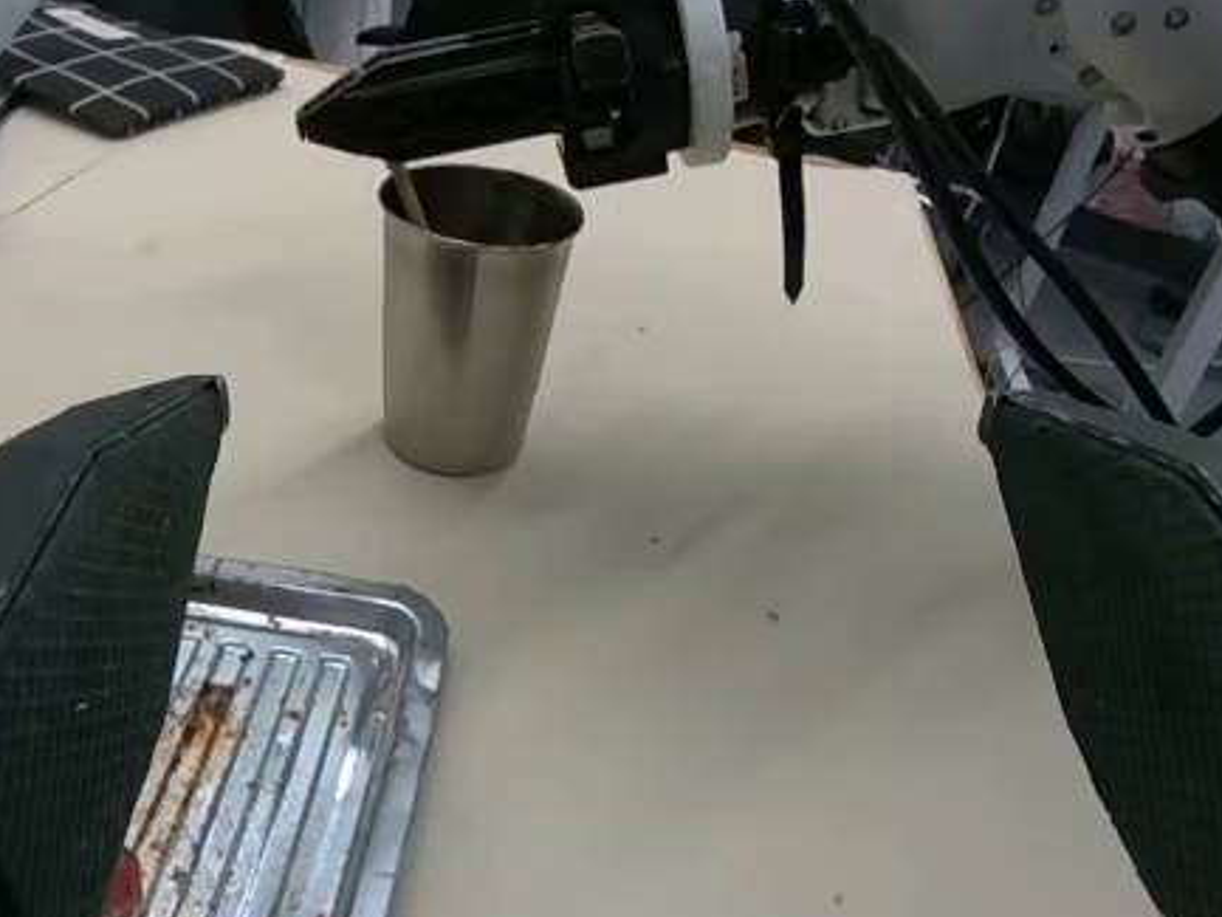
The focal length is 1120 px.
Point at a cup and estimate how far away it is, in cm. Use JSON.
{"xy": [469, 300], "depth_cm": 31.7}
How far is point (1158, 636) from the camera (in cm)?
7.5
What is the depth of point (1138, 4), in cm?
27.4
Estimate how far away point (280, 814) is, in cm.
23.2
